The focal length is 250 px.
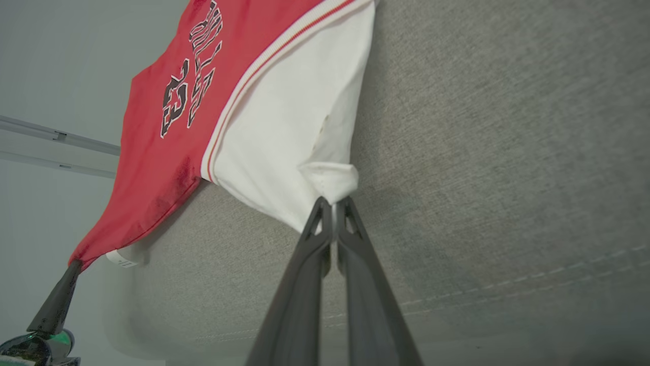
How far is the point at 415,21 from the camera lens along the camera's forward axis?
0.116m

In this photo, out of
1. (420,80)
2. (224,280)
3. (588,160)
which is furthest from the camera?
(224,280)

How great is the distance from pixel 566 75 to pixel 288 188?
119 mm

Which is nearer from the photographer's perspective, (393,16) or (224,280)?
(393,16)

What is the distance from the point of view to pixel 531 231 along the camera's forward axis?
91mm

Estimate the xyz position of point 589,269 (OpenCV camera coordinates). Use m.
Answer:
(0.089, 0.030, 0.080)

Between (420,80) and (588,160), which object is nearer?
(588,160)

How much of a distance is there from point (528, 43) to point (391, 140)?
2.44 inches

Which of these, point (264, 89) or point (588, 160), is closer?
point (588, 160)

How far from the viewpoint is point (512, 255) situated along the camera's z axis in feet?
0.307

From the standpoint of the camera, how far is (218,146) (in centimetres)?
16.3

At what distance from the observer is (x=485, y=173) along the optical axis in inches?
3.90

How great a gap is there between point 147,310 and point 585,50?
0.411 meters

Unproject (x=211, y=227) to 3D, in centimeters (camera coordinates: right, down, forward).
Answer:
(-9.2, 3.8, 20.1)

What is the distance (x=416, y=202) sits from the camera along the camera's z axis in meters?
0.114

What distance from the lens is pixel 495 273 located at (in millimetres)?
97

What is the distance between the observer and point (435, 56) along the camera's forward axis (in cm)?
11.0

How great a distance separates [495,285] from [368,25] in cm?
12.7

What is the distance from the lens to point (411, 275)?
11.5 centimetres

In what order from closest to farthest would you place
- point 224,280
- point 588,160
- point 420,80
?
1. point 588,160
2. point 420,80
3. point 224,280

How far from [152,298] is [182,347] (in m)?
0.072

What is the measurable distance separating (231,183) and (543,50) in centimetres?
16.0

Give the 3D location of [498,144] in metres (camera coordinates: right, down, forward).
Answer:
(0.067, -0.014, 0.096)
